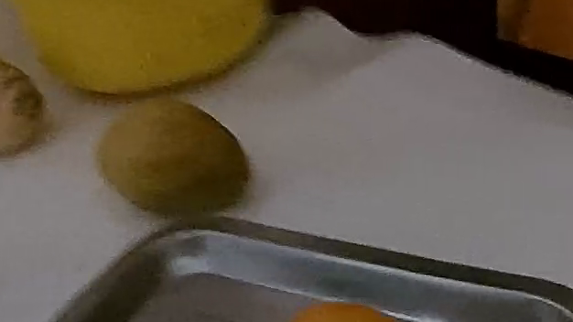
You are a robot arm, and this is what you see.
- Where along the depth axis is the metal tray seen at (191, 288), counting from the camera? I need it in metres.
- Looks like 0.281 m.
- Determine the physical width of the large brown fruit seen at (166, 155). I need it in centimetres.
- Probably around 7.0 cm.
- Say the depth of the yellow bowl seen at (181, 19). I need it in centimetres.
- That's 38.4 cm.
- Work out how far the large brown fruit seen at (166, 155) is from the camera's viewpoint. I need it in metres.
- Looks like 0.304 m.
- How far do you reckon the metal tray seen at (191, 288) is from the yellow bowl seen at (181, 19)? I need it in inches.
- The distance is about 7.0 in.
